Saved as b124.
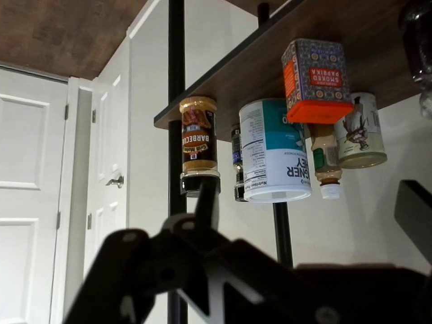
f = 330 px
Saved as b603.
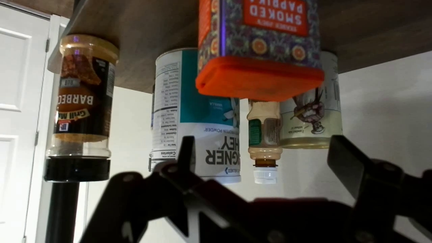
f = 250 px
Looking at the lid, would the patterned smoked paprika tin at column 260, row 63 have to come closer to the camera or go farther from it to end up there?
farther
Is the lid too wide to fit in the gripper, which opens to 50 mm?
no
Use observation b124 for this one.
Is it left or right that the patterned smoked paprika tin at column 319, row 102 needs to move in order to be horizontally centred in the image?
left
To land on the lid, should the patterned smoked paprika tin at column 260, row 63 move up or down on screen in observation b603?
down
